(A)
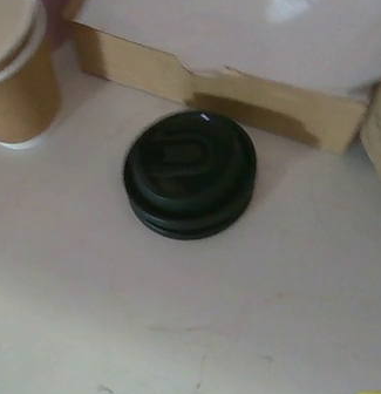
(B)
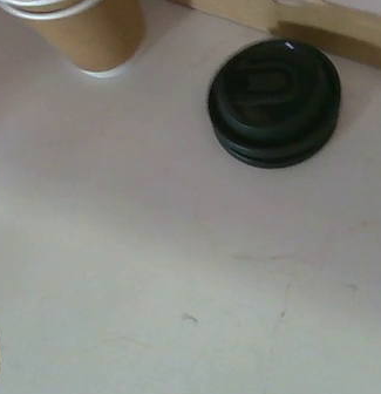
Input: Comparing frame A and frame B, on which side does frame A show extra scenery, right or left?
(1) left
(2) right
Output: (2)
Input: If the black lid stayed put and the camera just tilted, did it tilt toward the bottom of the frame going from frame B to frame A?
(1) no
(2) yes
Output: (1)
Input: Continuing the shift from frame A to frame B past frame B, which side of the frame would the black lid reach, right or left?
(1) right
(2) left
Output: (1)
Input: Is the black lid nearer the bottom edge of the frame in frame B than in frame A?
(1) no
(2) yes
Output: (1)
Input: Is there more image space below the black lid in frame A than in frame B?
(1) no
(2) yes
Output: (1)
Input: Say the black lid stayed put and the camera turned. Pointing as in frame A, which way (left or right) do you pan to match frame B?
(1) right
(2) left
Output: (2)
